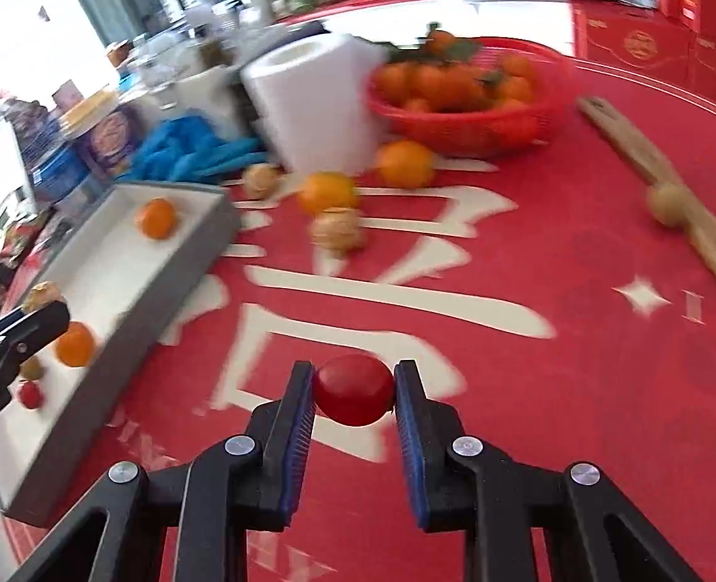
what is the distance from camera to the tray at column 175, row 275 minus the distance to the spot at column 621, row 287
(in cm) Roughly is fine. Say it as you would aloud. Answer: seven centimetres
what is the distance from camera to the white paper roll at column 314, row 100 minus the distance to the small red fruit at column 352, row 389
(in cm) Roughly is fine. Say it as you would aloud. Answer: twelve centimetres
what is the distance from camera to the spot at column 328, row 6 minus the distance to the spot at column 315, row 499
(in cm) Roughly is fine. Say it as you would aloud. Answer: one hundred thirty-two centimetres
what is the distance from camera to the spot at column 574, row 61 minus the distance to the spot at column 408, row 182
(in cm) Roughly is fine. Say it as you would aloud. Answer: eight centimetres
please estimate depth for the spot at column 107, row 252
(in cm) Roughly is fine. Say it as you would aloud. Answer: thirty-three centimetres
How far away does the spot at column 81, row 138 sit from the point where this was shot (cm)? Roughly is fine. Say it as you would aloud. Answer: thirty-two centimetres
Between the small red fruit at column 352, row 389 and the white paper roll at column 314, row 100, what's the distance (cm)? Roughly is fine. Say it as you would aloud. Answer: twenty centimetres
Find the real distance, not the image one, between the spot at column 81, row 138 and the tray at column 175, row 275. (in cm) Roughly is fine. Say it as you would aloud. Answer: twenty-five centimetres
